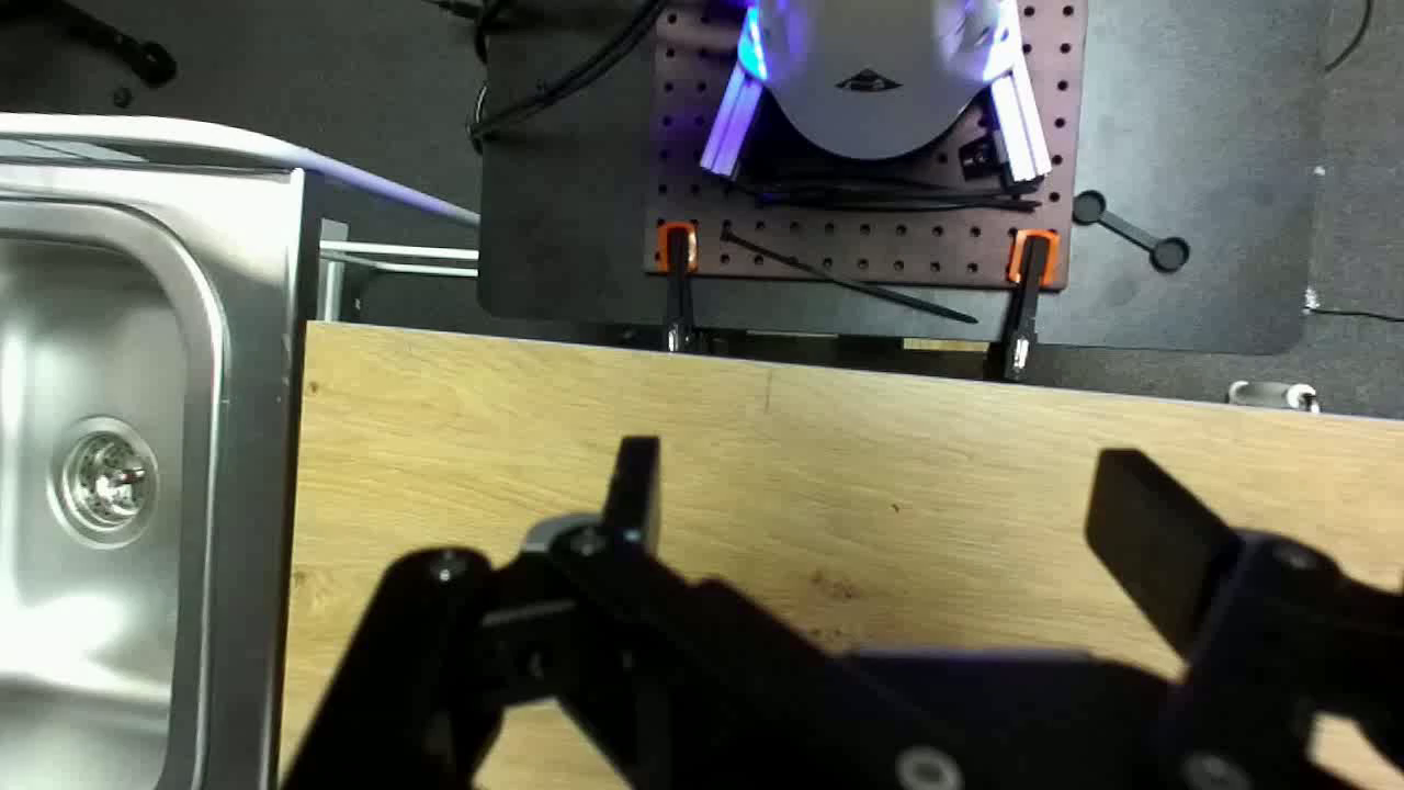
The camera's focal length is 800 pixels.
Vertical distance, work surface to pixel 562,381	0.0 cm
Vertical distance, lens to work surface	45.4 cm
